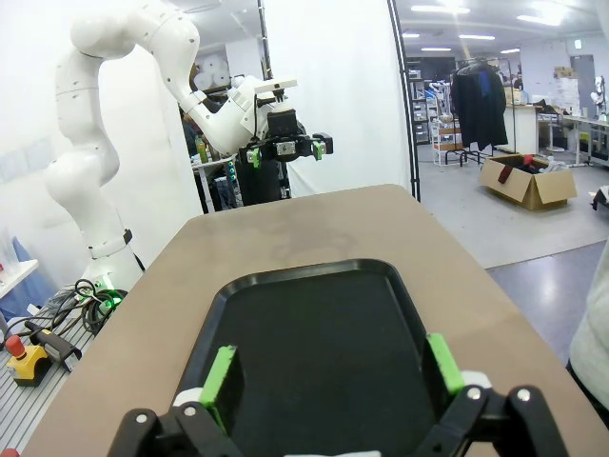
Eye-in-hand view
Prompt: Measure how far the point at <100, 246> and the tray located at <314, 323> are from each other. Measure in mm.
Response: 571 mm.

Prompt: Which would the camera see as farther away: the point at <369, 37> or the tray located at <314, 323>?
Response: The point at <369, 37>.

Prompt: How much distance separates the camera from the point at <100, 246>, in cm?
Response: 70 cm.

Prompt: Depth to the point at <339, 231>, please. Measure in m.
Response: 0.66 m.

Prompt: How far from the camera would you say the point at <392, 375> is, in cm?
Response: 31 cm.

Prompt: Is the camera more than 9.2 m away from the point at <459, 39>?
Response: No.

